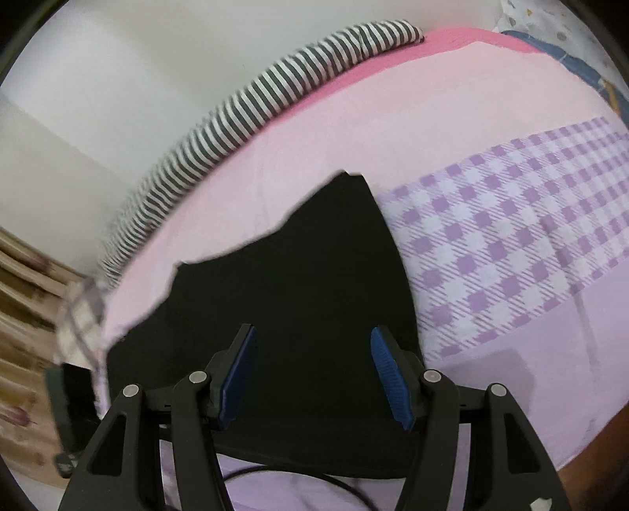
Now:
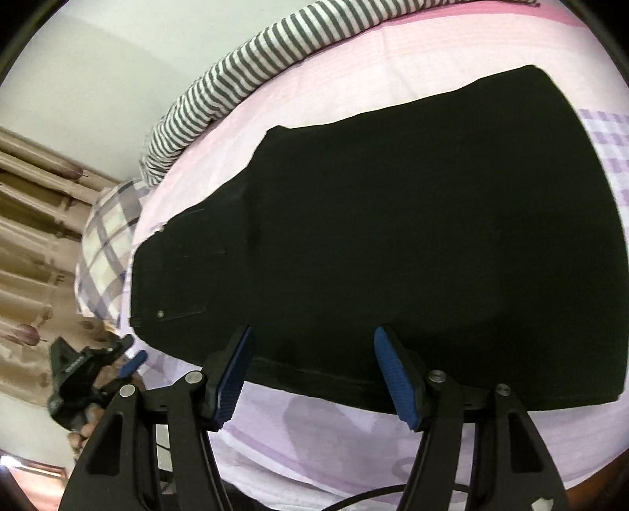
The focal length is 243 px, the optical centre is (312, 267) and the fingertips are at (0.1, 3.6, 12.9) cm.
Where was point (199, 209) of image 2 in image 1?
[145, 320]
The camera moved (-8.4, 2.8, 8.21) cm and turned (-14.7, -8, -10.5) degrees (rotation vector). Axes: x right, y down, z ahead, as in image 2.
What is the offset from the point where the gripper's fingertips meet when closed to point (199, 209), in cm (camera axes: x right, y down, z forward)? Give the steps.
Same point in image 1: (145, 320)
Lens distortion: too large to triangulate
Estimated depth ≈ 24.7 cm
Right of the camera ≈ -12.7 cm
Down from the camera ≈ -6.6 cm
From the fingertips = (right, down, depth) - fingertips = (-12.7, -6.6, 24.7) - (0.1, 3.6, 12.9) = (-12.8, -10.2, 11.8) cm
Between the fingers? no
